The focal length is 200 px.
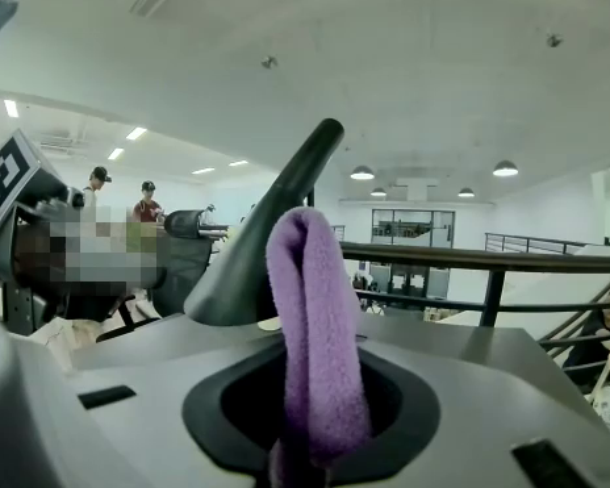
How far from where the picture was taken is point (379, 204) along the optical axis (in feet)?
23.478

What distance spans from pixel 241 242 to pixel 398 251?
0.755 meters

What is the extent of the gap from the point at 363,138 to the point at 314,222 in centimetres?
494.7

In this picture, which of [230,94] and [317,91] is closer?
[230,94]

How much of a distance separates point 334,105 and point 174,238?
3529 mm

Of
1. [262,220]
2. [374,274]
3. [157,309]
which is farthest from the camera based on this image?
[374,274]

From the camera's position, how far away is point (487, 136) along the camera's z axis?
294.4 cm

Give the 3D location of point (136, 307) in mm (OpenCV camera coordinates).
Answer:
(-2059, 786, 1975)

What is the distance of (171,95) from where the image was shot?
70.84 inches

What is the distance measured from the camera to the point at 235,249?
17.5cm

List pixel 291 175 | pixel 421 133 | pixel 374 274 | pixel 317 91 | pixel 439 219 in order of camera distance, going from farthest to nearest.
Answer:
pixel 374 274
pixel 439 219
pixel 421 133
pixel 317 91
pixel 291 175

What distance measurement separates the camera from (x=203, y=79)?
1957mm

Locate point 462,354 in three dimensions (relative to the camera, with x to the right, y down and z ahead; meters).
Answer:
(0.446, 0.325, 0.437)

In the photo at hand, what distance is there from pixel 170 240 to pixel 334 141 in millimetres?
1262

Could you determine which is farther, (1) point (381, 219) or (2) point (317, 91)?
(1) point (381, 219)

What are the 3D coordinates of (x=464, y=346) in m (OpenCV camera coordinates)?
(0.486, 0.324, 0.470)

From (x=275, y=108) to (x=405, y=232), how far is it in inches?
235.05

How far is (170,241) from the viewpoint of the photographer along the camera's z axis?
3.733ft

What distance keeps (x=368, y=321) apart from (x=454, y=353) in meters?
0.308

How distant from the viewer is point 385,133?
3877mm

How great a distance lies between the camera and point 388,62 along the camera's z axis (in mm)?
2103

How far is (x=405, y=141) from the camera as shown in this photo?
13.235ft

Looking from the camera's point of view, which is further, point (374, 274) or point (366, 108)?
point (374, 274)
